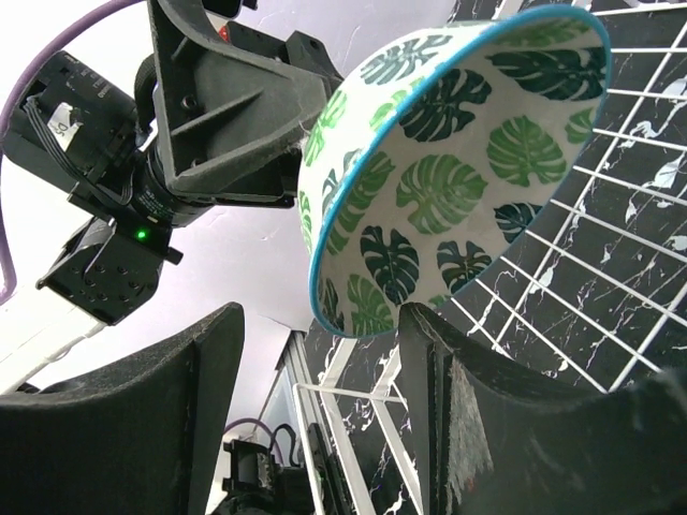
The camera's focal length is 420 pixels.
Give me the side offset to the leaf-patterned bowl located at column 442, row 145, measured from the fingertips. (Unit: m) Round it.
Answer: 0.05 to the right
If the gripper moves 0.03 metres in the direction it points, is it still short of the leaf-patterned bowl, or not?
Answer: yes
